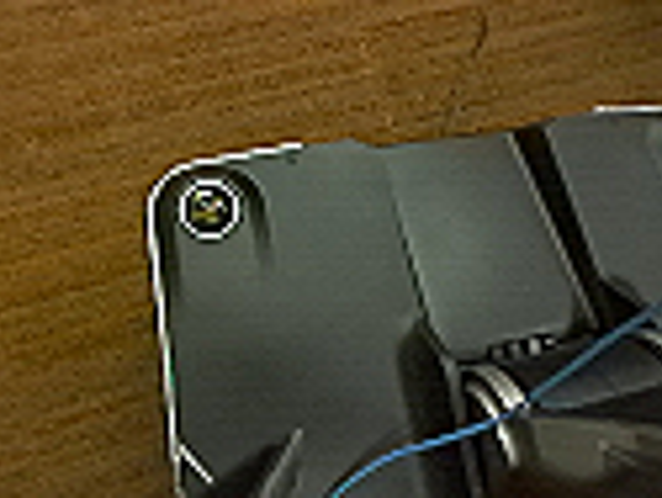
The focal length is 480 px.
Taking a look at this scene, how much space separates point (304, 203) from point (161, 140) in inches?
14.99

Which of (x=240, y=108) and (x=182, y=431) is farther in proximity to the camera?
(x=240, y=108)

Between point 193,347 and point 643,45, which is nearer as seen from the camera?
point 193,347

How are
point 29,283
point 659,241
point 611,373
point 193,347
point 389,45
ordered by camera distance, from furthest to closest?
point 389,45 → point 29,283 → point 659,241 → point 193,347 → point 611,373

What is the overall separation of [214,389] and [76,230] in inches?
16.26

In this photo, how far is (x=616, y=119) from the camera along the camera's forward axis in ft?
1.753

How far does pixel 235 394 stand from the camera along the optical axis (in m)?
0.414

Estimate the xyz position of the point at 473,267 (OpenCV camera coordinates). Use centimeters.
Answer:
(15.0, 1.9, 49.3)

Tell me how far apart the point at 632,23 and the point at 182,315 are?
0.970 metres

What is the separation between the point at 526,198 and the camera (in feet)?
1.739

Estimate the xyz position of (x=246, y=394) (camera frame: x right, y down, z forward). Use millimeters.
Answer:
(-71, 124, 414)

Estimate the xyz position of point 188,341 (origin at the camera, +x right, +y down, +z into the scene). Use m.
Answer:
(-0.122, 0.080, 0.422)

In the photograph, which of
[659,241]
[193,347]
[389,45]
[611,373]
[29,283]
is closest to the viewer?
[611,373]

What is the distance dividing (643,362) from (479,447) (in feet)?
0.481

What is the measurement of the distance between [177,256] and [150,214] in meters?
0.046

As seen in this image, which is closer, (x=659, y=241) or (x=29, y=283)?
(x=659, y=241)

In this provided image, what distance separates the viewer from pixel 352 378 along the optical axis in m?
0.421

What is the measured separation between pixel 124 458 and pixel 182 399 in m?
0.327

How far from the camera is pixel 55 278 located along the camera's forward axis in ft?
2.262

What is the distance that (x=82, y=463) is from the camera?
65.3 cm

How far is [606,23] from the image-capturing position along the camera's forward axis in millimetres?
870

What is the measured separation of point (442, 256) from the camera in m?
0.494

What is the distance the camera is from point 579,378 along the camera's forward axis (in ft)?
1.141
